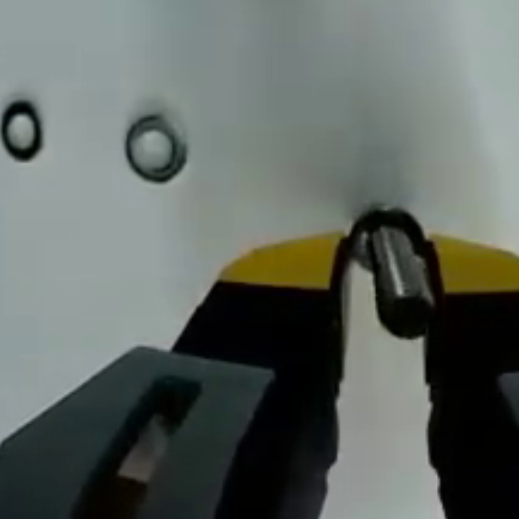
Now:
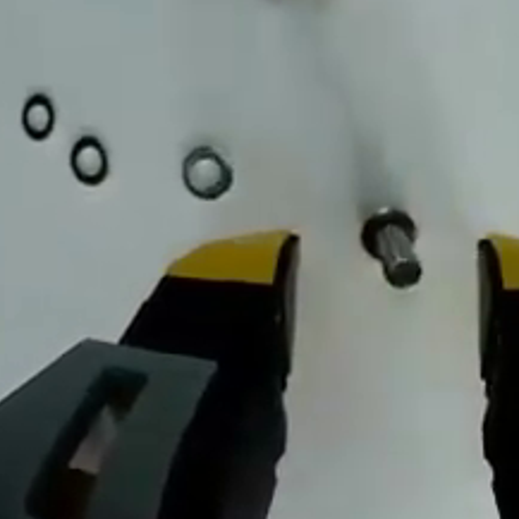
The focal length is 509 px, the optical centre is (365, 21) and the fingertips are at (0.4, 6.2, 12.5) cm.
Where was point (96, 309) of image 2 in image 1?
[35, 304]
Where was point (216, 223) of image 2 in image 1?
[167, 213]
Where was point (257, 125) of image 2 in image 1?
[211, 87]
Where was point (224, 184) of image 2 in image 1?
[175, 165]
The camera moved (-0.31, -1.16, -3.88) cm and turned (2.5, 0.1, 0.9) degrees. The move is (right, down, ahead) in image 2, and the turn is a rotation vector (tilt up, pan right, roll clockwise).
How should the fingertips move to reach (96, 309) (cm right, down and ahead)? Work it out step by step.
In image 1: (35, 304)
Lens distortion: too large to triangulate
Estimated depth ≈ 15.6 cm
Right of the camera ≈ -10.6 cm
Down from the camera ≈ 11.3 cm
From the fingertips = (right, down, depth) - fingertips = (-10.6, 11.3, 15.6) - (0.4, 6.2, 12.5) = (-11.0, 5.1, 3.1) cm
Between the fingers? no
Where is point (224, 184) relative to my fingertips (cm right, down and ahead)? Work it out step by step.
In image 1: (175, 165)
Lens distortion: large, but it has little effect on this depth
Without the rotation = (175, 165) rotated by (-2.5, -0.1, -0.9) degrees = (174, 192)
Shift in x = 174 - 224 = -50 px
Pixels from centre = 174 - 365 = -191 px
Depth = (focal length * move right - pixels from centre * move ahead) / shift = (509 * (-0.31) - (-191) * (-3.88)) / (-50) = (-157.79 - 741.08) / (-50) = -898.87 / (-50) = 18.0 cm
Right of the camera ≈ -5.3 cm
Down from the camera ≈ 6.2 cm
From the fingertips = (right, down, depth) - fingertips = (-5.3, 6.2, 18.0) - (0.4, 6.2, 12.5) = (-5.7, 0.0, 5.5) cm
Between the fingers? no
